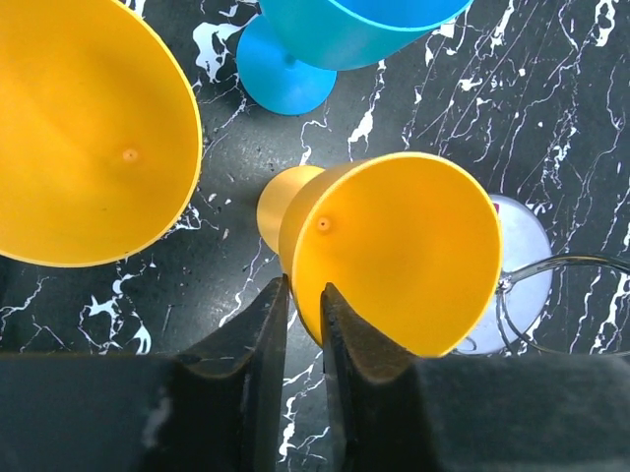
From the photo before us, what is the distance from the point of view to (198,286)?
0.939ft

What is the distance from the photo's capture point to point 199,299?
28.7cm

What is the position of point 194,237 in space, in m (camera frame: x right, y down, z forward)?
(-0.083, -0.001, 0.281)

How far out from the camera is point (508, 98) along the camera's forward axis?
1.078 feet

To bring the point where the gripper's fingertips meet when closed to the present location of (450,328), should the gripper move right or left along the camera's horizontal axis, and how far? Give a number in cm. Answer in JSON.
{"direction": "right", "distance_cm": 5.9}

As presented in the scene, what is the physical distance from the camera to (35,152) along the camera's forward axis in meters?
0.165

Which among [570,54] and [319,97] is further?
[570,54]

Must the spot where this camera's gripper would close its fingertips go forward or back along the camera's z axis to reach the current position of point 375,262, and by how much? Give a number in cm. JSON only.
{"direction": "forward", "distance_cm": 5.2}

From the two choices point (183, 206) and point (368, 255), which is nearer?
point (183, 206)

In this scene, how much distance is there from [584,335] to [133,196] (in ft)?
1.408

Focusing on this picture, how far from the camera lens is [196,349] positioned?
0.083 metres

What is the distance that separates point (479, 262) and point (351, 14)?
0.103m

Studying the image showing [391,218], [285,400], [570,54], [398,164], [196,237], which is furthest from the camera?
[570,54]

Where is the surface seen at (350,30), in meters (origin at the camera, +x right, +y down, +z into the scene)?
(0.015, -0.073, 0.134)

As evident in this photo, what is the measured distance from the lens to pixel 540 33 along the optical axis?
0.328 meters

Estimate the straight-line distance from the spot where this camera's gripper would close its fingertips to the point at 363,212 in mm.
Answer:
70

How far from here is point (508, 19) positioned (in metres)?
0.319

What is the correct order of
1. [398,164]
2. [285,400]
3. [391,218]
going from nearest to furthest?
[398,164] → [391,218] → [285,400]

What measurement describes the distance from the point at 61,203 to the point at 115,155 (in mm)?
56

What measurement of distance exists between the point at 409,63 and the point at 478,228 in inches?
8.15

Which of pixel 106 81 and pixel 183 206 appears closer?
pixel 183 206

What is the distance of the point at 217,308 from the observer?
291 millimetres

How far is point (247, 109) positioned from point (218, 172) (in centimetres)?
5.0

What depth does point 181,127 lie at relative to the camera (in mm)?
139

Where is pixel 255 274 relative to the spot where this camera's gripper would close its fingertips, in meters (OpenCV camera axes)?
(-0.038, 0.009, 0.146)

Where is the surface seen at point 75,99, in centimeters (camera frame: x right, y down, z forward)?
(-10.2, -6.1, 16.7)

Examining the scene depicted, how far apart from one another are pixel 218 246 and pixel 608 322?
0.396 m
